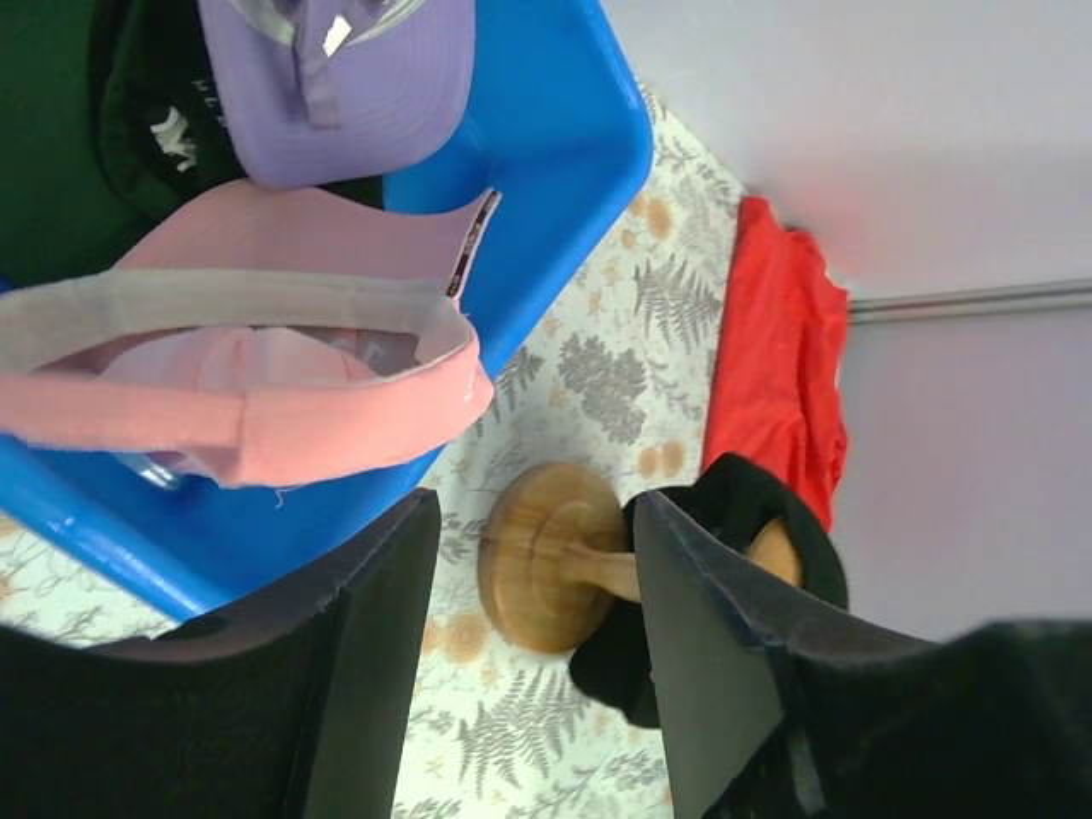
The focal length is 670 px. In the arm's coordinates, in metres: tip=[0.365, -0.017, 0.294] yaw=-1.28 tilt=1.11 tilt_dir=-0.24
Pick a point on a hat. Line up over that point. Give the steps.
Hat: at (338, 89)
Where the gripper would land: (155, 455)
Gap right in the picture ≈ 0.062 m
Gap up in the picture ≈ 0.191 m
Picture right, in the arm's axes = (cos(yaw), sin(yaw)) = (cos(-1.28), sin(-1.28)) = (0.287, -0.958)
Picture up, in the arm's axes = (-sin(yaw), cos(yaw)) = (0.958, 0.287)
Move = gap right * picture right + gap up * picture up = 0.062 * (0.287, -0.958) + 0.191 * (0.958, 0.287) = (0.201, -0.005) m
Target = tip + move = (0.365, -0.017) + (0.201, -0.005) = (0.566, -0.022) m
Length of the move = sqrt(0.201^2 + (-0.005)^2) = 0.201 m
Lined up to begin with (within 0.02 m)? 0.201 >= 0.02, so no
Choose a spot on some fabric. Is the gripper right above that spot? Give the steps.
Fabric: at (737, 495)
Where the gripper would land: (155, 455)
Gap right in the picture ≈ 0.249 m
Gap up in the picture ≈ -0.025 m
Picture right, in the arm's axes = (cos(yaw), sin(yaw)) = (cos(-1.28), sin(-1.28)) = (0.287, -0.958)
Picture up, in the arm's axes = (-sin(yaw), cos(yaw)) = (0.958, 0.287)
Move = gap right * picture right + gap up * picture up = 0.249 * (0.287, -0.958) + (-0.025) * (0.958, 0.287) = (0.048, -0.246) m
Target = tip + move = (0.365, -0.017) + (0.048, -0.246) = (0.413, -0.263) m
Length of the move = sqrt(0.048^2 + (-0.246)^2) = 0.251 m
Lined up (within 0.02 m)? 0.251 >= 0.02, so no
